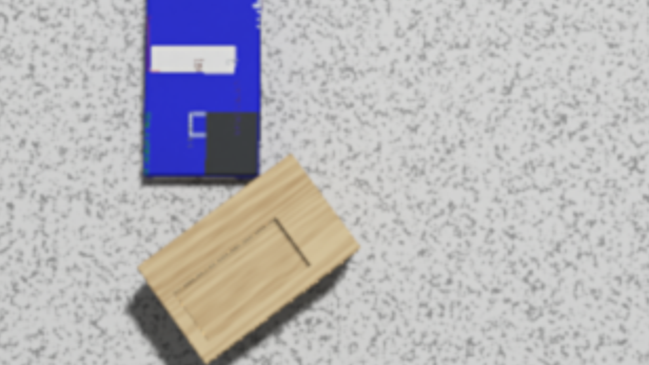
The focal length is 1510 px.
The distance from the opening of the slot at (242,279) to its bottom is 5 millimeters.
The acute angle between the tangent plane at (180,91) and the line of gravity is 90°.
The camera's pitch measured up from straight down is 5°.
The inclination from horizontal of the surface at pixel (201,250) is 0°.
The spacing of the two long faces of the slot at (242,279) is 24 millimeters.
